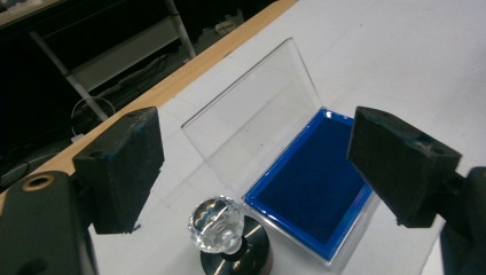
(1) How wide is the crystal knob from the gripper's point of view (centimetres)?
Solution: 3.2
(2) Please report the distance between the lens and the crystal knob. [centimetres]
Solution: 14.5
